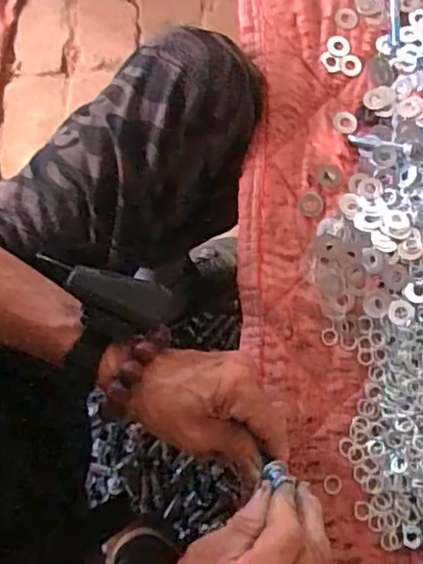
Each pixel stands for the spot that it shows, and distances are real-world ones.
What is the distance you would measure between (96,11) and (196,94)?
2.123ft

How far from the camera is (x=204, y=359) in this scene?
1.453ft

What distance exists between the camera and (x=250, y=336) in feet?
1.730

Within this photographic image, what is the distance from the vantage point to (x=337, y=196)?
524 millimetres

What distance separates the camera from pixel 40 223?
20.41 inches

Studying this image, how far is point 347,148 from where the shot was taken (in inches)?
20.89

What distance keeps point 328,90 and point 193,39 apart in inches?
5.21

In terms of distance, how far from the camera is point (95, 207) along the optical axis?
19.94 inches

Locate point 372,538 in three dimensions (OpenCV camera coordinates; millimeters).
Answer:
(128, 200, 486)

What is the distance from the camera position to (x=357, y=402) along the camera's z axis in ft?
1.637

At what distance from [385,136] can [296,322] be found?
0.605 feet

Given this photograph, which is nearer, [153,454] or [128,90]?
[128,90]

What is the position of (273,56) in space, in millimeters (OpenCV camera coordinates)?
(57, -206, 538)

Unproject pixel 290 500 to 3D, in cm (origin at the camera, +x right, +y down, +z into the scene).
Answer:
(5.2, 14.0, 40.1)

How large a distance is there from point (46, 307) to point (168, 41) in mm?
235

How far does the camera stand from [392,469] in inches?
19.01

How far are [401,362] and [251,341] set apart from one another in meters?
0.126

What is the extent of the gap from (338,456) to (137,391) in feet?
0.586

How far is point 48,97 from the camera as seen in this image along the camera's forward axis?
101.6 cm
